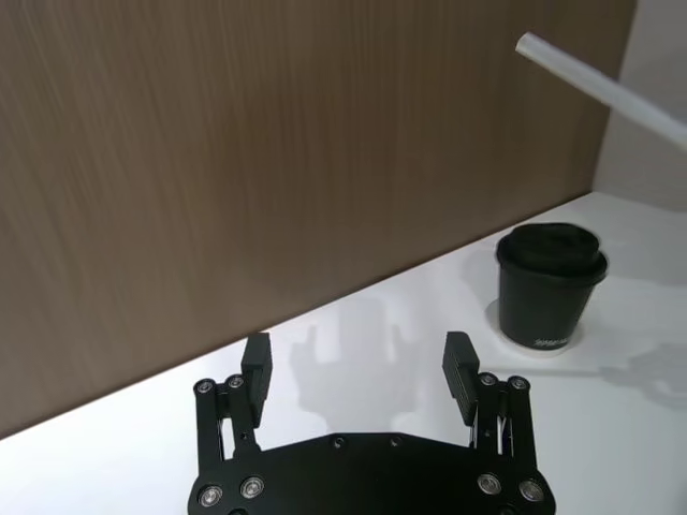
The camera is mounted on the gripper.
(1) Give me the range from the camera to the cup.
Solution: Around 334 mm.
(2) wondering how long the cup is
Solution: I'd say 113 mm.
